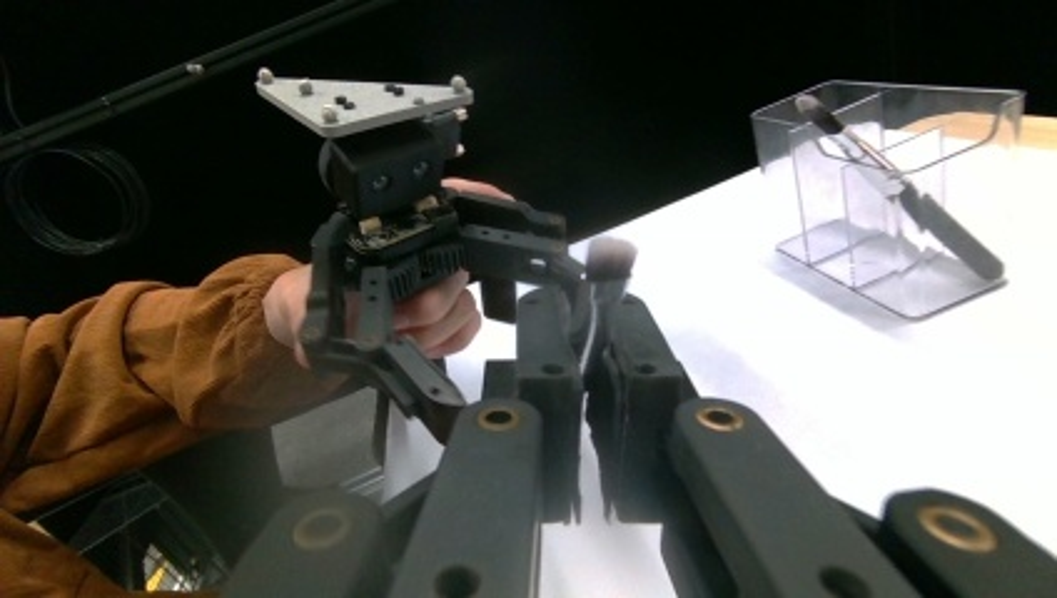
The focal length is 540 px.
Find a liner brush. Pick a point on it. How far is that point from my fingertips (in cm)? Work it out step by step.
Where the fingertips would meet: at (570, 329), depth ~ 11.2 cm
Liner brush: at (926, 213), depth ~ 25.9 cm
Forward = object depth - fingertip depth = 25.9 - 11.2 = 14.7 cm
Right of the fingertips ~ 18.4 cm
Down from the fingertips ~ -4.7 cm
Straight-line distance = sqrt(forward**2 + right**2 + down**2) = sqrt(14.7**2 + 18.4**2 + (-4.7)**2) = 24.0 cm
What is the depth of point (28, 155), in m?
0.795
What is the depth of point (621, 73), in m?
0.816
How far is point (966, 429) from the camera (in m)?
0.222
